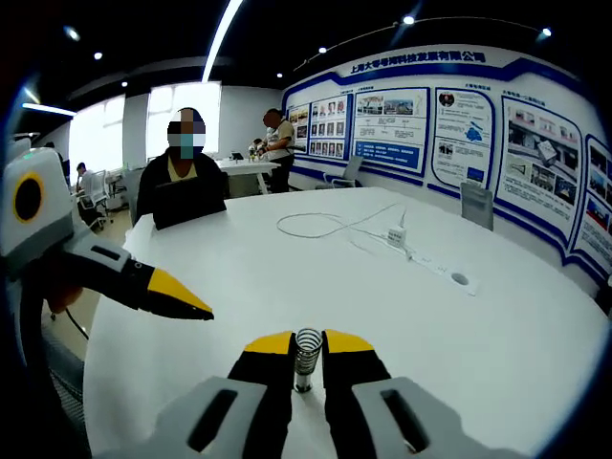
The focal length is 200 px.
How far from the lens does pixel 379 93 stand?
6.713ft

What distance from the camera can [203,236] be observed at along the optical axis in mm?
411

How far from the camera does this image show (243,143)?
4.245 metres

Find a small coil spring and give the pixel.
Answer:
(306, 347)

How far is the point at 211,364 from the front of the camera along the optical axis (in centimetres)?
15.3

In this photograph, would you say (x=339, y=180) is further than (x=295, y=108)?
No

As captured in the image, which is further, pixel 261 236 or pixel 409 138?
pixel 409 138

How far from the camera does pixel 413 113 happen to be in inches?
69.41

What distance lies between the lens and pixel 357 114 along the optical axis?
8.119ft

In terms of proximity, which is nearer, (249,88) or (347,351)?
(347,351)

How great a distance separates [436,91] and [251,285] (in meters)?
2.458

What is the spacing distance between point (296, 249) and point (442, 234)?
0.439 metres

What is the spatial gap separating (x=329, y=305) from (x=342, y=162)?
3.063 m

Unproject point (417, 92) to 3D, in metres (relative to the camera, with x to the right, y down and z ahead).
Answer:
(1.229, -1.645, 1.608)

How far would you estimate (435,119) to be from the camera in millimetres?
1563

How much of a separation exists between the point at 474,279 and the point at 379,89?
8.965 ft

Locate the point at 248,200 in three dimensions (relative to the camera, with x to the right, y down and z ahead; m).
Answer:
(-0.223, -0.131, 0.700)

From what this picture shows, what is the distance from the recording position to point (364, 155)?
8.479 ft
